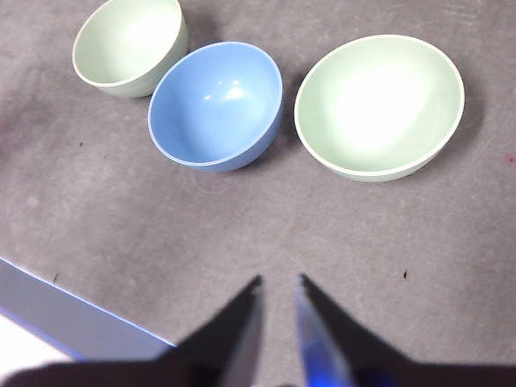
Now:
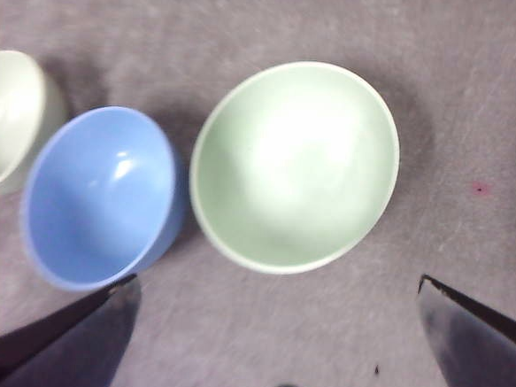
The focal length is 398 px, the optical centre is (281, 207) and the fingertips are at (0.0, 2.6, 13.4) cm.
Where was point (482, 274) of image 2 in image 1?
[502, 219]
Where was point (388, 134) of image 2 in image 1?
[454, 100]
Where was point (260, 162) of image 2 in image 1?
[342, 110]
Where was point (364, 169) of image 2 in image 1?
[426, 127]
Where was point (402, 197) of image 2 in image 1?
[450, 155]
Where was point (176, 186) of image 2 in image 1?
[279, 109]
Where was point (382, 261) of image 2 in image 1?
[425, 199]
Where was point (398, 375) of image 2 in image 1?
[422, 280]
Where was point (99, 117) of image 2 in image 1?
[227, 47]
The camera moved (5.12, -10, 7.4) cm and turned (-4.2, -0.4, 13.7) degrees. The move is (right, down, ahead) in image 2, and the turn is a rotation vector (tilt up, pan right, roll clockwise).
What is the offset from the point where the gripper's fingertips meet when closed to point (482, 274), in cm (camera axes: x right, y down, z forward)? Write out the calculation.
Same point in image 1: (502, 219)
Lens distortion: small
With the camera's turn undone = (502, 219) rotated by (4.2, 0.4, -13.7) degrees = (500, 137)
Disparity in y = 137 − 274 = -137 px
Pixels from centre = 137 − 207 = -70 px
Depth = (focal length × move down − pixels from centre × move ahead) ÷ disparity = (398 × (-10) − (-70) × 7.4) ÷ (-137) = (-3980 − (-518)) ÷ (-137) = -3462 ÷ (-137) = 25.3 cm
Right of the camera = (x − centre x) × depth ÷ focal length = (482 − 281) × 25.3 ÷ 398 = 12.8 cm
Down from the camera = (y − centre y) × depth ÷ focal length = (274 − 207) × 25.3 ÷ 398 = 4.3 cm
From the fingertips = (right, down, depth) − fingertips = (12.8, 4.3, 25.3) − (0.0, 2.6, 13.4) = (12.8, 1.7, 11.9) cm
Between the fingers? no
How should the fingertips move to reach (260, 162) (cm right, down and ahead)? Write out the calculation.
Same point in image 1: (342, 110)
Lens distortion: small
With the camera's turn undone = (342, 110) rotated by (4.2, 0.4, -13.7) degrees = (317, 66)
Disparity in y = 66 − 162 = -96 px
Pixels from centre = 66 − 207 = -141 px
Depth = (focal length × move down − pixels from centre × move ahead) ÷ disparity = (398 × (-10) − (-141) × 7.4) ÷ (-96) = (-3980 − (-1043.4)) ÷ (-96) = -2936.6 ÷ (-96) = 30.6 cm
Right of the camera = (x − centre x) × depth ÷ focal length = (260 − 281) × 30.6 ÷ 398 = -1.6 cm
Down from the camera = (y − centre y) × depth ÷ focal length = (162 − 207) × 30.6 ÷ 398 = -3.5 cm
From the fingertips = (right, down, depth) − fingertips = (-1.6, -3.5, 30.6) − (0.0, 2.6, 13.4) = (-1.6, -6.1, 17.2) cm
Between the fingers? no
